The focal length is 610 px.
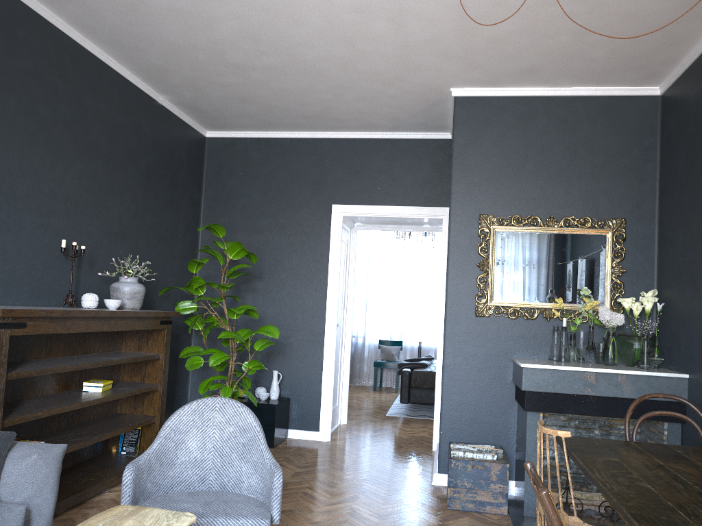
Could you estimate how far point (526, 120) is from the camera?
4.60 metres

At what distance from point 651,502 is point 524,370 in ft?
6.86

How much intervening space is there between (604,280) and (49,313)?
11.9 feet

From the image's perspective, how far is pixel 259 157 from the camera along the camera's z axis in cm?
612

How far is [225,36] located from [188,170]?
208cm

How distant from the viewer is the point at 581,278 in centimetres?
443

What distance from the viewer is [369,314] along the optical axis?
10.4 metres

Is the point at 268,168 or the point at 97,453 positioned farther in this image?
the point at 268,168

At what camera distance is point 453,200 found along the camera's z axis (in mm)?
4648

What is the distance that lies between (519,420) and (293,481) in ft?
5.49

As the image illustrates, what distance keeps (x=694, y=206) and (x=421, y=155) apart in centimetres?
265

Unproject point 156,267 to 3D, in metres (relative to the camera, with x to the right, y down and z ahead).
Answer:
(-1.70, -0.05, 5.31)

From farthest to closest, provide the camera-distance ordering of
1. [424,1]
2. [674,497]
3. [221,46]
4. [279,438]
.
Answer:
1. [279,438]
2. [221,46]
3. [424,1]
4. [674,497]

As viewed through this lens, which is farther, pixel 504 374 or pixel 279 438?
pixel 279 438

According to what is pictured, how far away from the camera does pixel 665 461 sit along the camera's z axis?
7.79ft

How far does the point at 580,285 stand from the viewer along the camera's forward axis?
4432 millimetres

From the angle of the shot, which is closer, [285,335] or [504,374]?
[504,374]

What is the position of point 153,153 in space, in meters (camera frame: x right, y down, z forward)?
(-1.68, -1.02, 5.16)

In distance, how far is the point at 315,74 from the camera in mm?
4545

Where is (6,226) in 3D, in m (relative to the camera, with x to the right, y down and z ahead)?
(-1.99, -0.27, 3.50)

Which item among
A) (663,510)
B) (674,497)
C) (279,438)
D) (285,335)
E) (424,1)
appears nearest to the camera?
(663,510)

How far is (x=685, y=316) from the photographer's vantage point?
3826 millimetres

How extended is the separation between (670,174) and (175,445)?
12.0 ft
